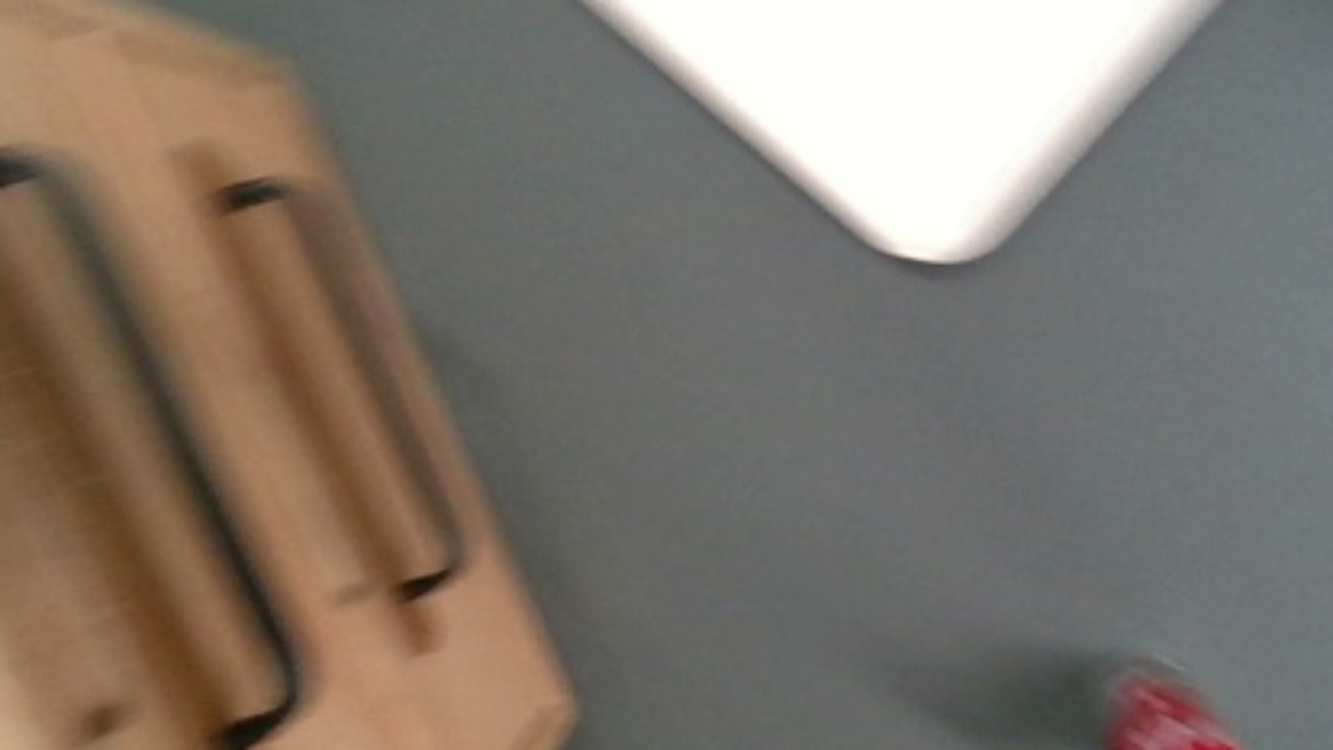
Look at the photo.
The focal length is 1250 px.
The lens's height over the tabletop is 0.588 m.
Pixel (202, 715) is 0.288 m above the tabletop.
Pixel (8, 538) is 0.321 m above the tabletop.
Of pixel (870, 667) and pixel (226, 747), pixel (870, 667) is lower.
